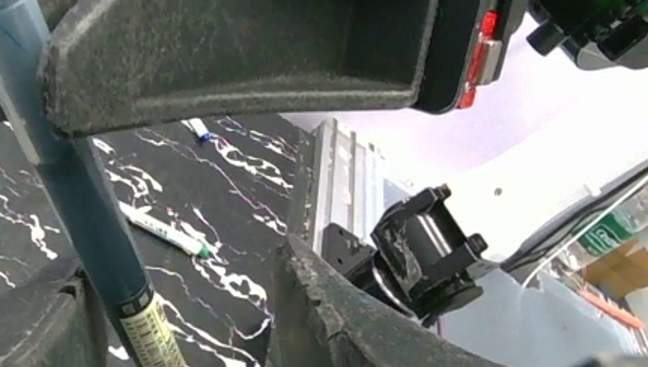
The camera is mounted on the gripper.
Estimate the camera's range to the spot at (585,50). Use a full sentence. In camera coordinates, the spot at (585,50) has a depth of 24.7 cm.
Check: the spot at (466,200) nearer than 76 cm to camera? Yes.
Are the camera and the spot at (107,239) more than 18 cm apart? No.
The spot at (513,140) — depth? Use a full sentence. The camera depth at the spot at (513,140) is 82.3 cm.
